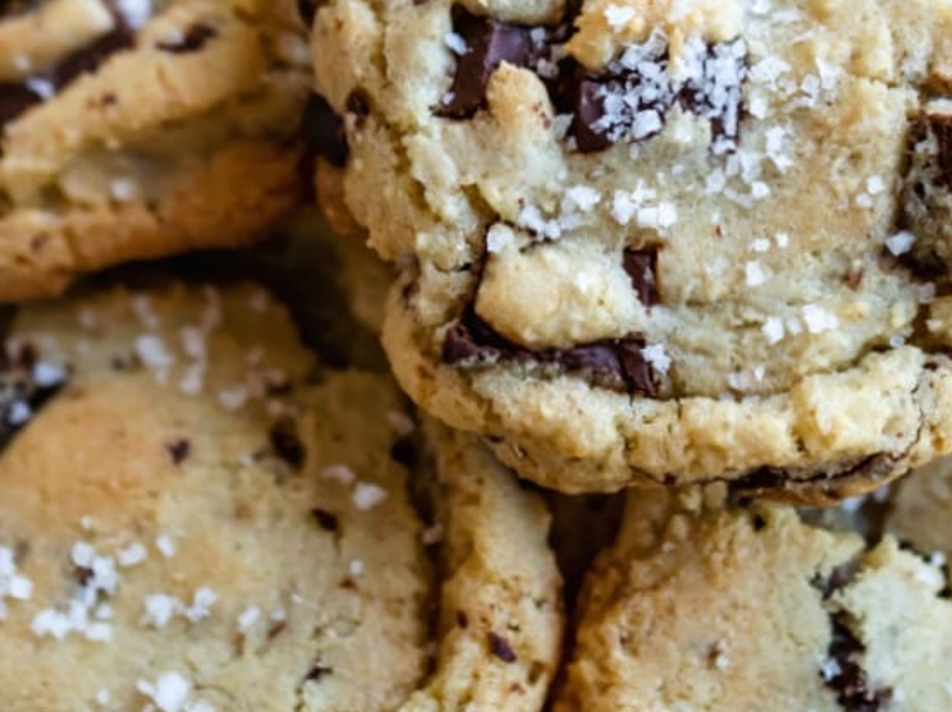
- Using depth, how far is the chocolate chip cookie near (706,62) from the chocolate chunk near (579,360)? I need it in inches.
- Approximately 1.2 inches.
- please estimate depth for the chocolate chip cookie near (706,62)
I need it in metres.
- Looks like 0.389 metres.
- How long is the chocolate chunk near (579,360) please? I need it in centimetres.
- Roughly 2.1 centimetres at its longest.
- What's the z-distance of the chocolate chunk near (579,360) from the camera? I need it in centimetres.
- It's 38.4 centimetres away.
